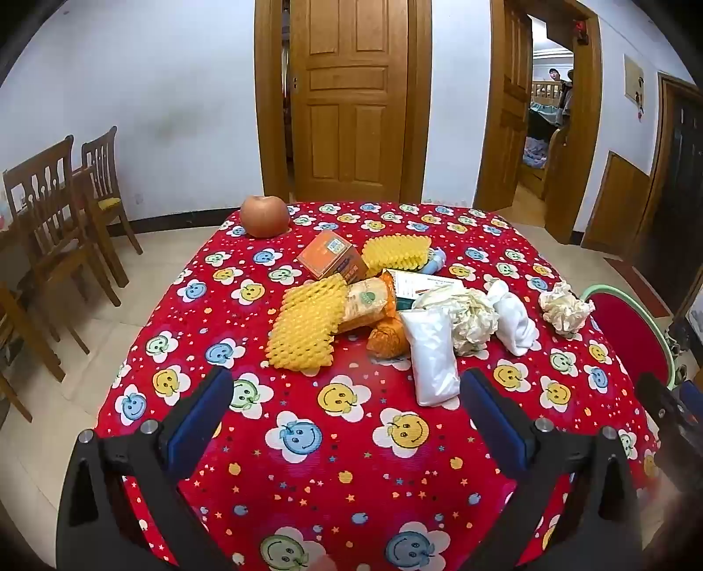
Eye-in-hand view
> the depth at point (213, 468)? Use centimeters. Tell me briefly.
Point (213, 468) sits 13.6 centimeters from the camera.
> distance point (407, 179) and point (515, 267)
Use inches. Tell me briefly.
The distance of point (407, 179) from point (515, 267) is about 54.8 inches.
